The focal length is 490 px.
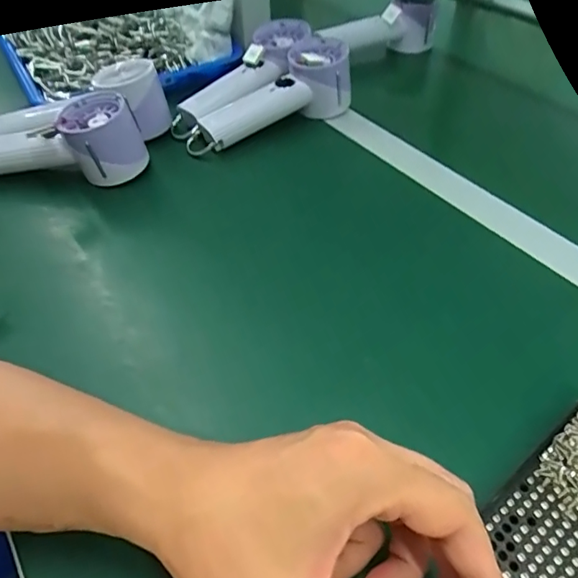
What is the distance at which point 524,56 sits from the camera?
929 mm

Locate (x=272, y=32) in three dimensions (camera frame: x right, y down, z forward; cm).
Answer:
(-1.8, -28.0, 53.8)

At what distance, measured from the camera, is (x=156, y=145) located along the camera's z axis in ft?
1.665

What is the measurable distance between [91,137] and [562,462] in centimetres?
40.4

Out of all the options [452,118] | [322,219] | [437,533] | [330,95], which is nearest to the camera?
[437,533]

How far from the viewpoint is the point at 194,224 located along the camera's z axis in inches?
20.36

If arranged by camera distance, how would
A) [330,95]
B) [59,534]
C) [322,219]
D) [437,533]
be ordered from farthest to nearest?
[322,219]
[330,95]
[59,534]
[437,533]

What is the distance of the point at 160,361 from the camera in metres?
0.604

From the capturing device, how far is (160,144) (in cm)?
50.8

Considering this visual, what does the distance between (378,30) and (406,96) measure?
117 mm

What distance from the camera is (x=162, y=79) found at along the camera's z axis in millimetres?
526

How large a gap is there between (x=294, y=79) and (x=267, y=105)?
0.038 metres

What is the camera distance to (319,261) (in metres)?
0.602

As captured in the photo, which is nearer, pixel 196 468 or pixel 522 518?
pixel 196 468

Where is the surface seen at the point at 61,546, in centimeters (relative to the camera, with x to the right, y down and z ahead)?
(-11.2, 12.7, 24.2)

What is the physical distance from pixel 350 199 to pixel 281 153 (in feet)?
0.346

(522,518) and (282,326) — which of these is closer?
(522,518)

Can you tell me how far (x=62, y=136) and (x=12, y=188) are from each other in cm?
8.2

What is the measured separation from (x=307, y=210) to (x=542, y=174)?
779 millimetres

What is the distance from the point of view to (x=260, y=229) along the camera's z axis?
21.80 inches

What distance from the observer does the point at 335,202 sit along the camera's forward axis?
22.64 inches

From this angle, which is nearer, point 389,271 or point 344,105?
point 344,105

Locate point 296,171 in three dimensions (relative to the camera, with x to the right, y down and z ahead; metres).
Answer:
(0.008, -0.129, 0.539)
